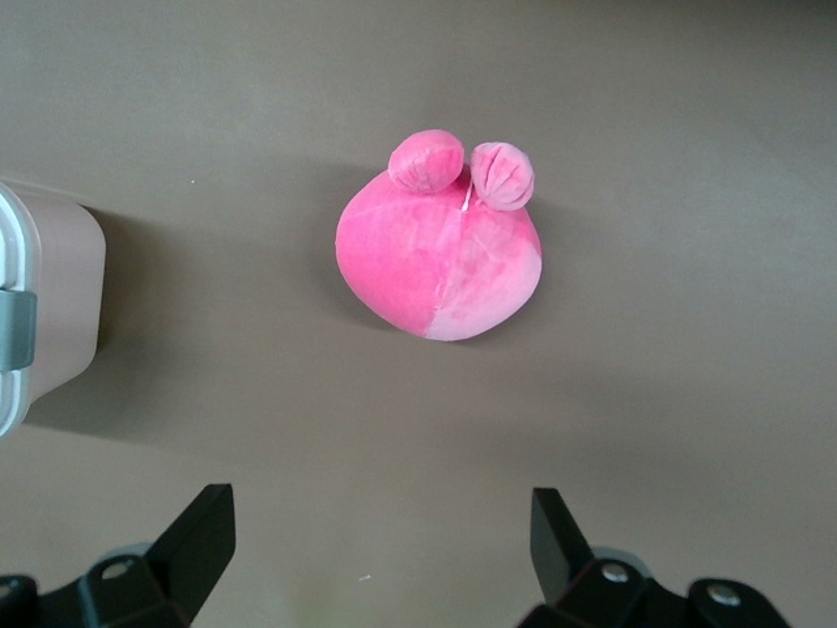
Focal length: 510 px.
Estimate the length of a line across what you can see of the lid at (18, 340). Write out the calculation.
Actual span ≈ 18.5 cm
Endpoints: (18, 199), (18, 421)
Span in pixels = 421 - 199 = 222 px
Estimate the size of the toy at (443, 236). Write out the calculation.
Actual span ≈ 18.1 cm
Endpoints: (341, 215), (541, 256)
Span in pixels = √((541 - 341)² + (256 - 215)²) = 204 px
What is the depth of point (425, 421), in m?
0.570
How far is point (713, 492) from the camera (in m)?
0.580
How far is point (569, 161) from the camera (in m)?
0.519
